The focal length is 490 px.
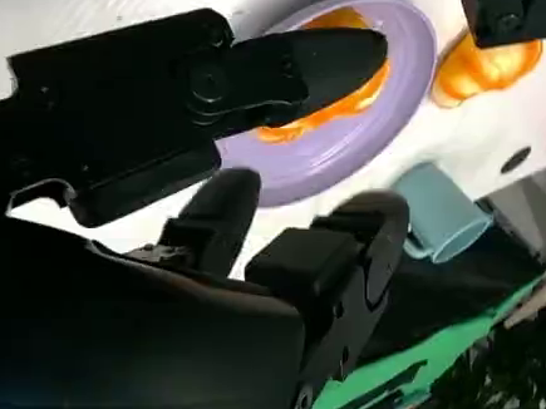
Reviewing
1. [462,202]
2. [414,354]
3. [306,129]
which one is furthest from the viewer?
[414,354]

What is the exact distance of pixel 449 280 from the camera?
99.9 cm

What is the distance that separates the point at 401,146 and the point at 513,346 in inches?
142.76

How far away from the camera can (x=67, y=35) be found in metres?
0.250

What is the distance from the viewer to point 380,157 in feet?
1.634

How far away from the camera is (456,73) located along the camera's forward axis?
40.7 cm

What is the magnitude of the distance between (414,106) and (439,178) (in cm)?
17.3

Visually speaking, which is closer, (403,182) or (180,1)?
(180,1)

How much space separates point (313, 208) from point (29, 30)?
0.325 meters

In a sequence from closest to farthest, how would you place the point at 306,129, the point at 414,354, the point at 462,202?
1. the point at 306,129
2. the point at 462,202
3. the point at 414,354

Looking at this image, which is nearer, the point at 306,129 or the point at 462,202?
the point at 306,129

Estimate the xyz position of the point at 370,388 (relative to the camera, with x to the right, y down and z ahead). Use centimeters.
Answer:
(20.1, 37.9, 99.7)

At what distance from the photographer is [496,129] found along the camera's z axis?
1.924 ft

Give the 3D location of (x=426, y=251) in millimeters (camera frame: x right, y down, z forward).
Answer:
(169, 52, 534)

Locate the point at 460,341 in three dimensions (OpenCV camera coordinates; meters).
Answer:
(0.436, 0.322, 1.116)

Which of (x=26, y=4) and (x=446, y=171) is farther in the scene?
(x=446, y=171)

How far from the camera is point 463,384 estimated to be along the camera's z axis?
355.0cm

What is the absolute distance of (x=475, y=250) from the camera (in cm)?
106.2

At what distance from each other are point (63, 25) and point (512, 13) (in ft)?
0.663

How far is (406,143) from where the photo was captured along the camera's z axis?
0.503m

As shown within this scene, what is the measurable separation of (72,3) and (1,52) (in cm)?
4.1

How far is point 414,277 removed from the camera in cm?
97.9

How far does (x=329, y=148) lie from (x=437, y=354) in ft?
2.733
